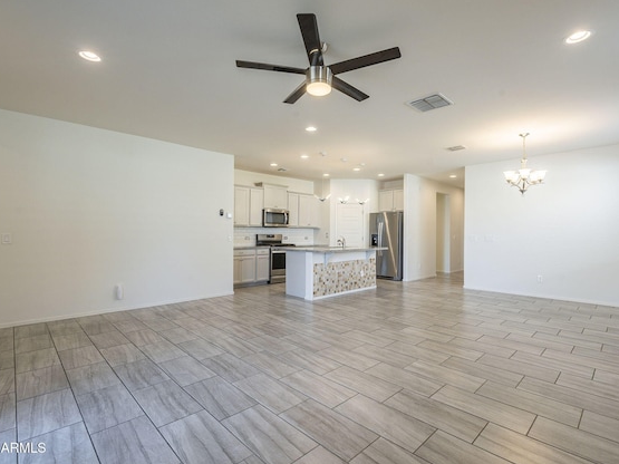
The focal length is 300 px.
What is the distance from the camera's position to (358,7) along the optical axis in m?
2.05

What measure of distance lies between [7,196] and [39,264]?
3.09 feet

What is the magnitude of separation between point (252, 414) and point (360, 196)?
732cm

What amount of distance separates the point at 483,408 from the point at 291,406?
4.43ft

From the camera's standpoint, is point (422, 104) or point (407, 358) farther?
point (422, 104)

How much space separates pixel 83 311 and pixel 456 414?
16.2 ft

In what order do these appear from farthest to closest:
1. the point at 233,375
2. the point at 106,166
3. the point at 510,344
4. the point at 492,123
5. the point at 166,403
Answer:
the point at 106,166 → the point at 492,123 → the point at 510,344 → the point at 233,375 → the point at 166,403

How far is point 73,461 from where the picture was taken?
1.69 meters

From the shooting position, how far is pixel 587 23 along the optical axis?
2089 millimetres

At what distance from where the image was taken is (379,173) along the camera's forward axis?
25.5ft

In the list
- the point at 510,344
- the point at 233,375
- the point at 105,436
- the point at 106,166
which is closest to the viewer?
the point at 105,436

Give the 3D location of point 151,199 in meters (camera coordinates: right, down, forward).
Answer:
(-2.59, -0.54, 5.12)

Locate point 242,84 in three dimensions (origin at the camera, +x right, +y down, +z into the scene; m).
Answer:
(-0.67, -1.51, 3.13)

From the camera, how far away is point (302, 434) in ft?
6.10

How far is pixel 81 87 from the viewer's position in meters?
3.33

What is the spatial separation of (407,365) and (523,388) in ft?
2.98

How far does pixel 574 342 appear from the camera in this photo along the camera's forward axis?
3.33m

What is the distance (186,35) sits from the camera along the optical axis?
240cm

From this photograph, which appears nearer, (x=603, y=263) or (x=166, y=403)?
(x=166, y=403)

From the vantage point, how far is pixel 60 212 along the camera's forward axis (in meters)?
4.39

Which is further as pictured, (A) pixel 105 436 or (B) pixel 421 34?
(B) pixel 421 34

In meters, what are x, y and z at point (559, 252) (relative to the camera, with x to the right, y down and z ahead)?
(4.69, 0.39, 5.49)

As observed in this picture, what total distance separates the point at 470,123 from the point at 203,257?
16.0ft
